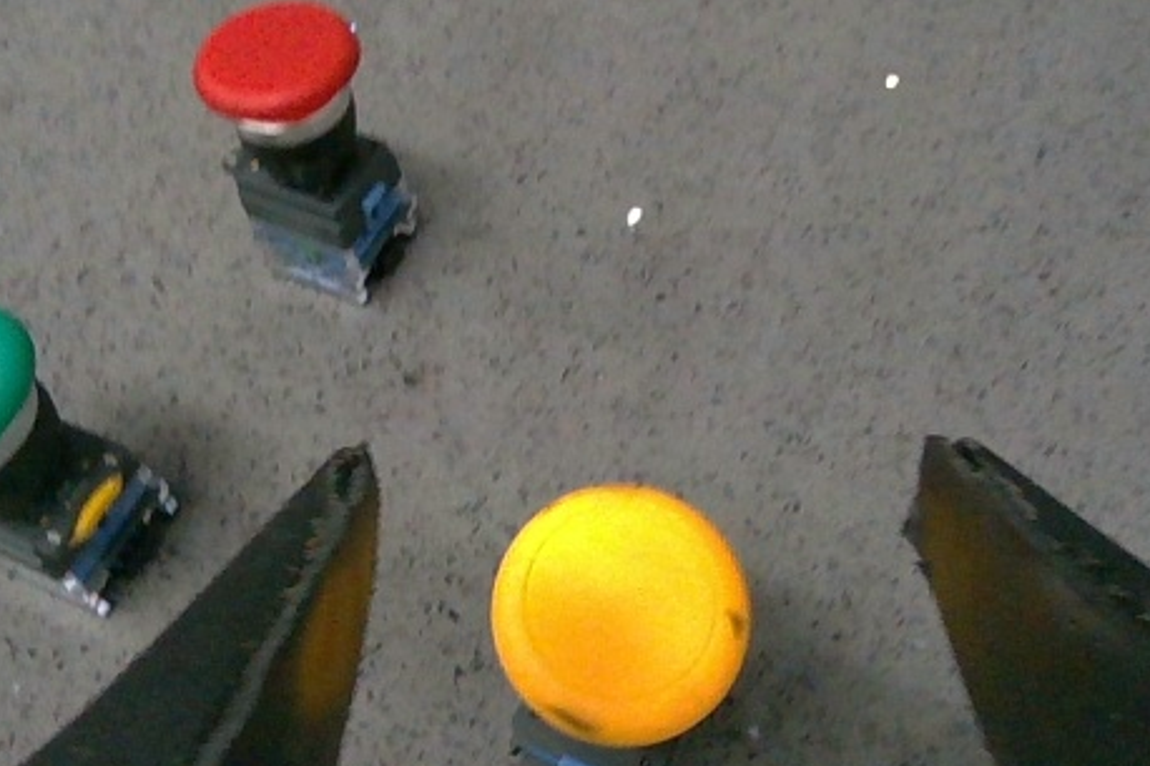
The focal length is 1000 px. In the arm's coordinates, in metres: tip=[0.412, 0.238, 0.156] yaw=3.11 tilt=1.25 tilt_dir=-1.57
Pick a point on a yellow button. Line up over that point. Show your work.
Yellow button: pixel (621, 616)
Spot straight below the gripper: (615, 667)
Offset right in the image ≈ 0.001 m
Offset up in the image ≈ 0.008 m
Image right, in the arm's axes = (cos(yaw), sin(yaw)) = (cos(3.11), sin(3.11)) = (-1.000, 0.032)
Image up, in the arm's axes = (-sin(yaw), cos(yaw)) = (-0.032, -1.000)
Move = offset right * image right + offset up * image up = 0.001 * (-1.000, 0.032) + 0.008 * (-0.032, -1.000) = (-0.001, -0.008) m
New position = tip + move = (0.412, 0.238) + (-0.001, -0.008) = (0.411, 0.230) m
Distance to move = sqrt((-0.001)^2 + (-0.008)^2) = 0.008 m
Lined up to begin with (within 0.02 m)? 0.008 < 0.02, so yes
